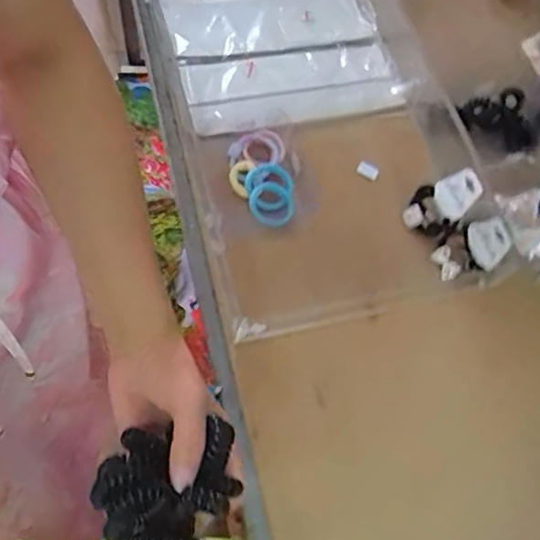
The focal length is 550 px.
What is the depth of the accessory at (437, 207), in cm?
57.9
